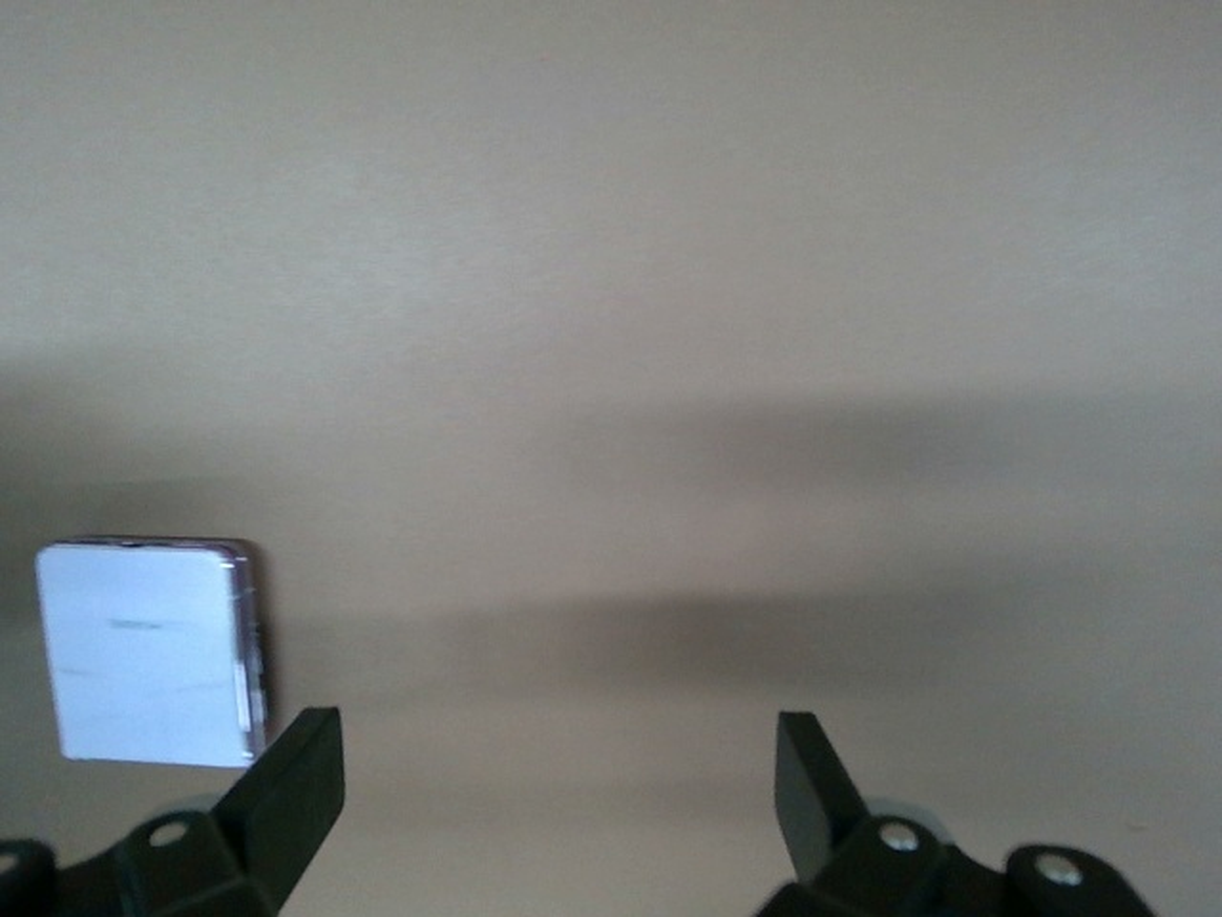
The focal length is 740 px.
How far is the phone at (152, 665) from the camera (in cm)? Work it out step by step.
Physical size ≈ 8.4 cm
Opposite edges: (142, 539), (161, 761)
Size in pixels = √((161 − 142)² + (761 − 539)²) = 223 px
Distance = focal length × physical size ÷ size in pixels = 740 × 8.4 ÷ 223 = 27.9 cm
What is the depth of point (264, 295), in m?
0.263
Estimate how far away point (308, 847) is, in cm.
13.4
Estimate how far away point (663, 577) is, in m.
0.273
